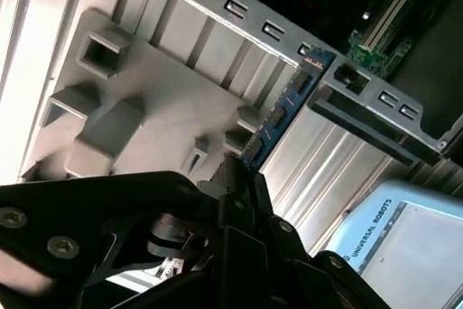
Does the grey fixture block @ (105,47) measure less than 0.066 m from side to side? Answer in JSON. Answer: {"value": true}
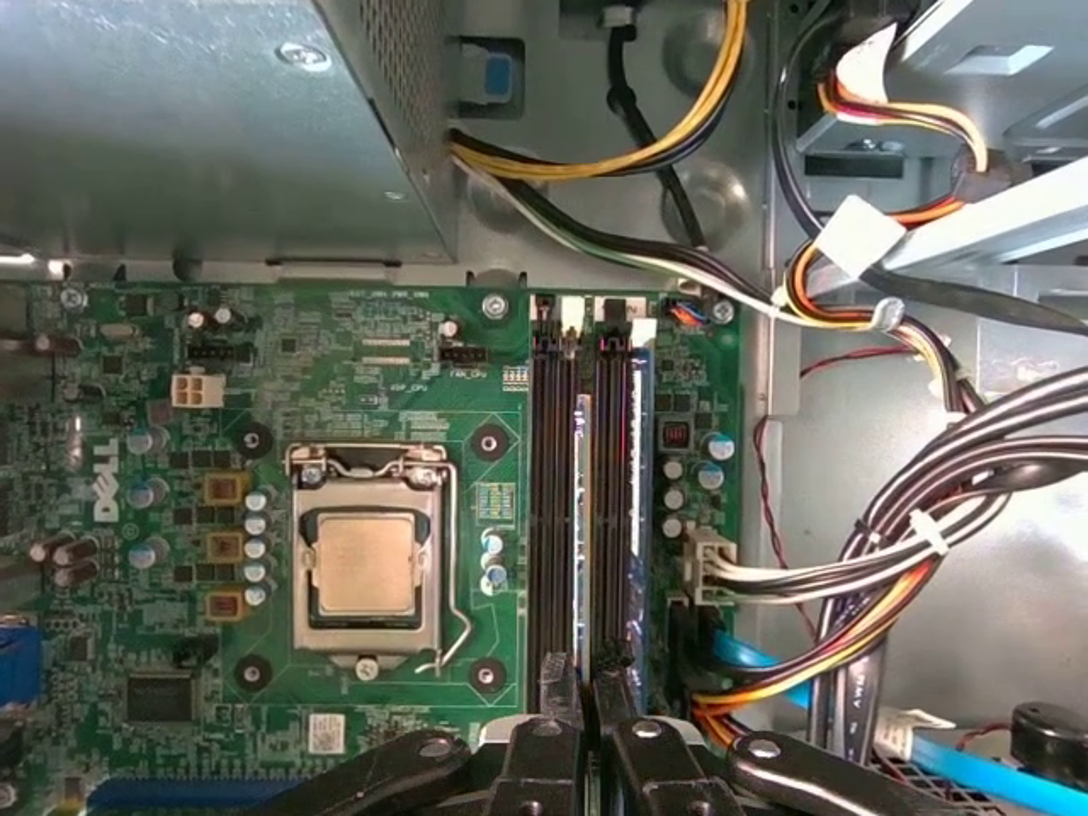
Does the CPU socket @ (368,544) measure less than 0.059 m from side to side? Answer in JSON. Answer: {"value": true}
